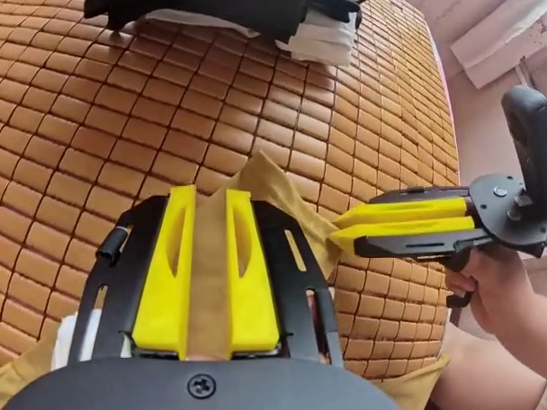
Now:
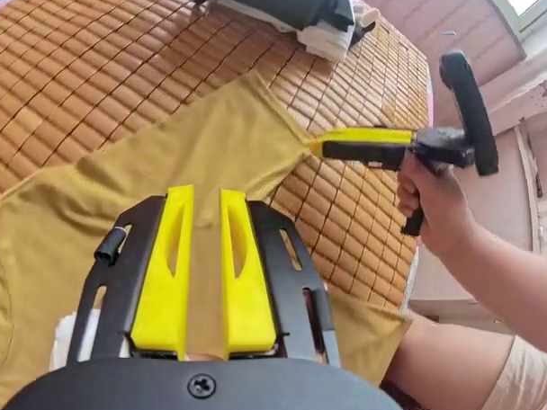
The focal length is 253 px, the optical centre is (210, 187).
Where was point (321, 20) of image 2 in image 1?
[310, 11]
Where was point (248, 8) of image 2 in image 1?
[196, 13]
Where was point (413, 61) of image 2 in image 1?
[412, 23]
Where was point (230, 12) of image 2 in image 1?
[169, 27]
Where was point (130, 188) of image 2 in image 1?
hidden
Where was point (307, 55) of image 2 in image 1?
[295, 63]
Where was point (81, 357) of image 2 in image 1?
on the gripper
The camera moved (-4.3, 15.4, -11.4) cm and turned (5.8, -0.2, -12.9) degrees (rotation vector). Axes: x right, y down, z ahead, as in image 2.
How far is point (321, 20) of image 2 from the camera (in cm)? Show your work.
In image 1: (310, 11)
Lens distortion: too large to triangulate
Depth by eye ≈ 38.9 cm
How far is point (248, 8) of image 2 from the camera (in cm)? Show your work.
In image 1: (196, 13)
Lens distortion: too large to triangulate
Depth by eye ≈ 41.1 cm
